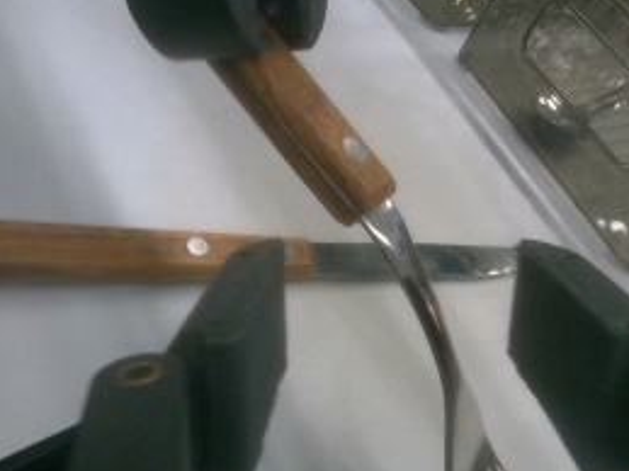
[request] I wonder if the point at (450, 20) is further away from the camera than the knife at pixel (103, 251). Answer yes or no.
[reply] Yes.
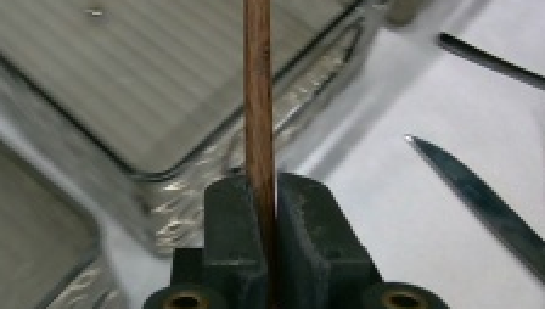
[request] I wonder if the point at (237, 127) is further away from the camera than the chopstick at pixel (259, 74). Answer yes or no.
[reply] Yes.
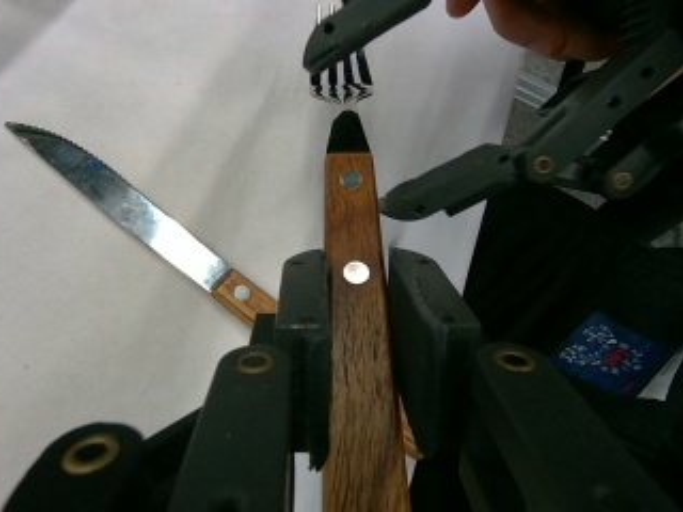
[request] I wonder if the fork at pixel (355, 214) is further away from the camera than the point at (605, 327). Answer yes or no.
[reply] No.
